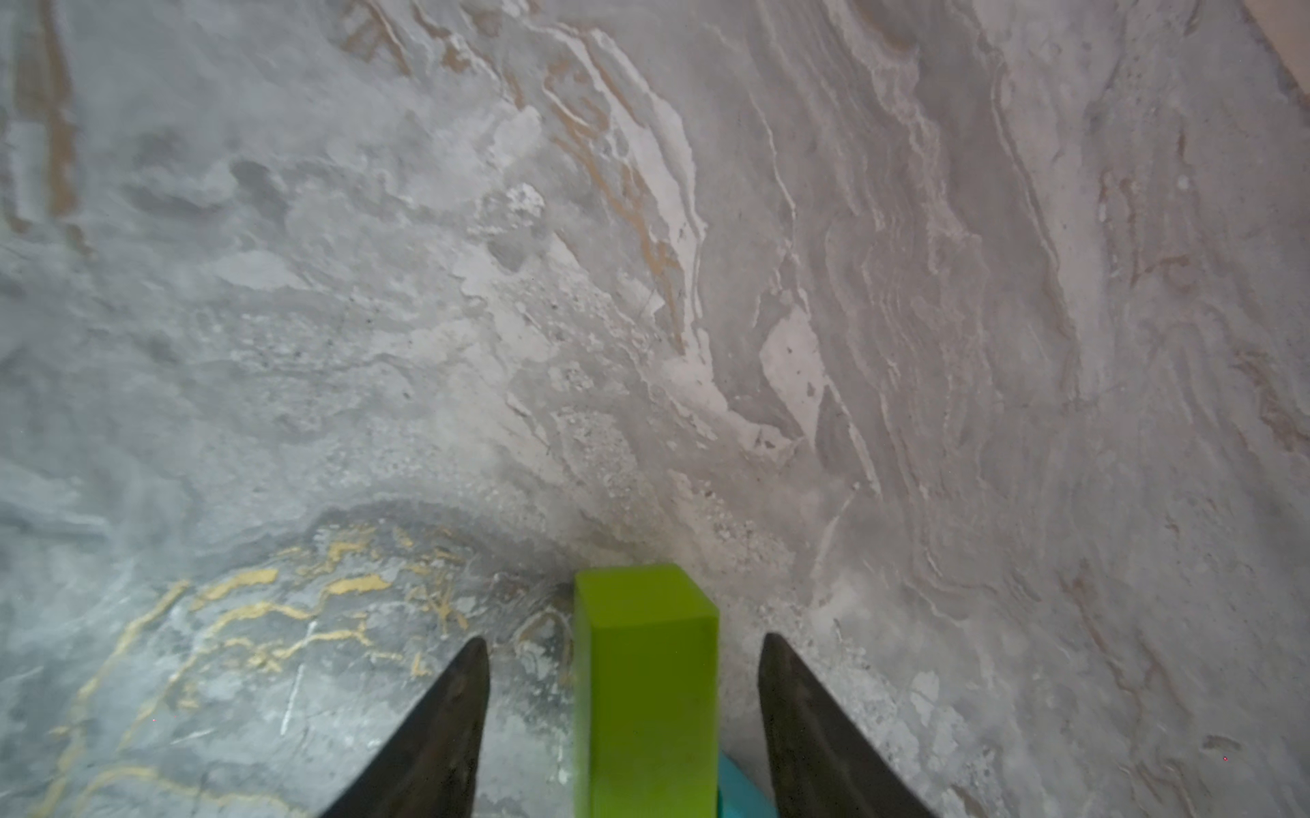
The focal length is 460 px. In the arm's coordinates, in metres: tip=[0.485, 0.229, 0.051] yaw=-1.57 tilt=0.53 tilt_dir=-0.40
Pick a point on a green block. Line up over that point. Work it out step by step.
Green block: at (645, 672)
Going straight down, the gripper lands at: (630, 661)
Error right in the image ≈ 0.003 m
Error up in the image ≈ -0.003 m
Image right, in the arm's axes = (cos(yaw), sin(yaw)) = (cos(-1.57), sin(-1.57)) = (0.001, -1.000)
Image up, in the arm's axes = (-sin(yaw), cos(yaw)) = (1.000, 0.001)
Move = error right × image right + error up × image up = 0.003 × (0.001, -1.000) + (-0.003) × (1.000, 0.001) = (-0.003, -0.003) m
New position = tip + move = (0.485, 0.229) + (-0.003, -0.003) = (0.482, 0.226) m
Length of the move = √((-0.003)² + (-0.003)²) = 0.004 m
Lined up to begin with (within 0.02 m)? 0.004 < 0.02, so yes
